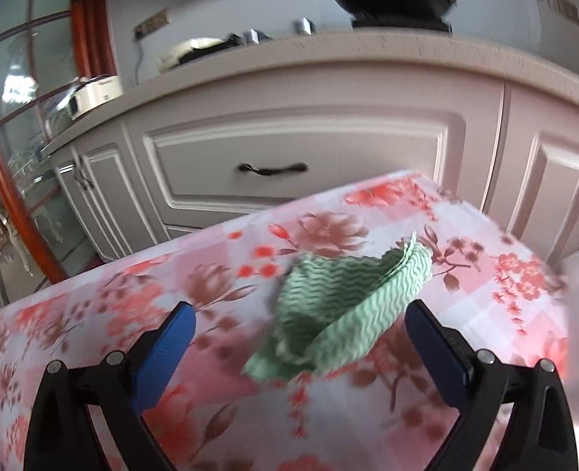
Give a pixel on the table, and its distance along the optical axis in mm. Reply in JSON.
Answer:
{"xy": [94, 325], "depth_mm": 189}

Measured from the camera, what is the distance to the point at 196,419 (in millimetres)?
123

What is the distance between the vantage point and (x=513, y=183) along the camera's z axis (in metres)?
0.28

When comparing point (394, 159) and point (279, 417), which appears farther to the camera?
point (394, 159)

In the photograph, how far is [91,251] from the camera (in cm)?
122.0

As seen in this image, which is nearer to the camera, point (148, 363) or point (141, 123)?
point (148, 363)

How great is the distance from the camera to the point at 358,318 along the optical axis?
12.7cm

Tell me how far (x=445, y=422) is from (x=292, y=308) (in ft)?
0.42

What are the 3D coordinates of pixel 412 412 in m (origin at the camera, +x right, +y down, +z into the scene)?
(0.070, 0.103, 0.110)

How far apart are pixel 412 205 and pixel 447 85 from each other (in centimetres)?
17.4

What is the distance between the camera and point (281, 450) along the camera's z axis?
0.10m

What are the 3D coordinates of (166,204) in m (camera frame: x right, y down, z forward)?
(-0.309, -0.076, 0.587)

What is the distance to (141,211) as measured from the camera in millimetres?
658

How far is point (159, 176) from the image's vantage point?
1.766 ft

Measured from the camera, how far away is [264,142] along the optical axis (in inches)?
15.72

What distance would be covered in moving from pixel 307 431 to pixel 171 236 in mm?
663

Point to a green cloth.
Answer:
(343, 312)

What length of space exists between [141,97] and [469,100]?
0.55 metres
